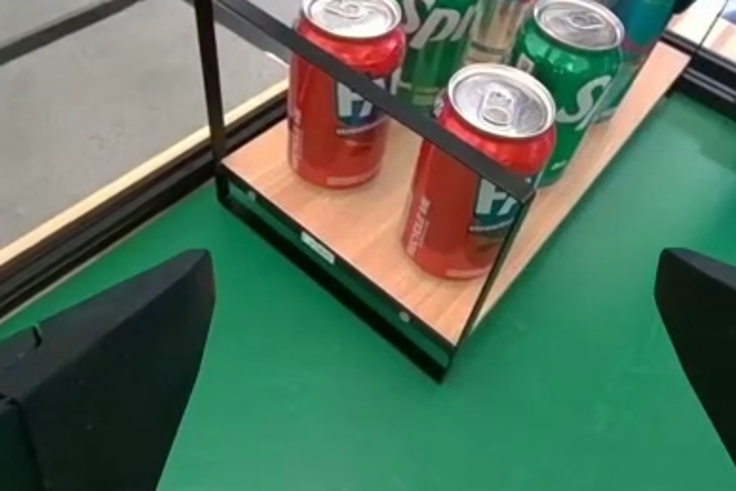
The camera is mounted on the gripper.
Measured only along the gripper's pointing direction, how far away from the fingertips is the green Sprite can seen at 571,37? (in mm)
Projected onto the approach axis, the distance from the fingertips to the green Sprite can seen at 571,37 comes to 268 mm.
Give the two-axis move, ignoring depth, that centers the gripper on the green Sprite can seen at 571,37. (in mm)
To point right at the green Sprite can seen at 571,37, I need to shift 100 mm to the right and 5 mm up.
